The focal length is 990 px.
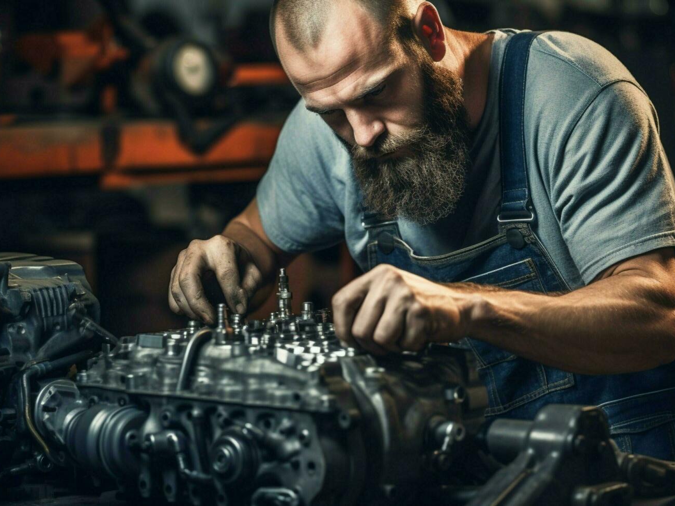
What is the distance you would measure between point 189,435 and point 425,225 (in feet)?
2.31

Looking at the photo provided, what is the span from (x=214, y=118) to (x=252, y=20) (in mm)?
750

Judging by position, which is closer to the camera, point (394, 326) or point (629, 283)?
point (394, 326)

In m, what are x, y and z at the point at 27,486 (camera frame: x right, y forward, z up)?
(-0.45, 1.44, -0.34)

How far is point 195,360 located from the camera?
3.97ft

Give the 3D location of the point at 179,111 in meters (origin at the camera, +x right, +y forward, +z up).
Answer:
(-0.49, 3.10, 0.44)

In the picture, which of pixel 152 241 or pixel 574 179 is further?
pixel 152 241

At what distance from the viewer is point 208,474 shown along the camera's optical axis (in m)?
1.16

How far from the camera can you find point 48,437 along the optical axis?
1.40 m

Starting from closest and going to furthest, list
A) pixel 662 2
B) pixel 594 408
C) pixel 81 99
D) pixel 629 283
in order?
1. pixel 594 408
2. pixel 629 283
3. pixel 81 99
4. pixel 662 2

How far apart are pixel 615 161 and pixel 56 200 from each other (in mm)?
1843

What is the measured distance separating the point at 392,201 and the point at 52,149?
1377 millimetres

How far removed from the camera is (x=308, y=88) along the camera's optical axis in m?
1.56

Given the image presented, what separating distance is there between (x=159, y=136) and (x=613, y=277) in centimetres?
194

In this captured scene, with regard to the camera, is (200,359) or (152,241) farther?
(152,241)

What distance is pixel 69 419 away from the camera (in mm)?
1341

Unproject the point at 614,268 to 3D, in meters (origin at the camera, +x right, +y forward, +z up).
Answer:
(0.40, 1.45, -0.02)

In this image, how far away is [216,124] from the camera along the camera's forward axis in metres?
3.21

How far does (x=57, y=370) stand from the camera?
148cm

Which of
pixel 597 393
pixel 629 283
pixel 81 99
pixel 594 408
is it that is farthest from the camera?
pixel 81 99

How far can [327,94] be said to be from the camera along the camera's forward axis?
1.54 m

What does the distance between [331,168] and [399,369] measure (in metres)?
0.84

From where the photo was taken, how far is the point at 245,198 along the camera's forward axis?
3551 millimetres
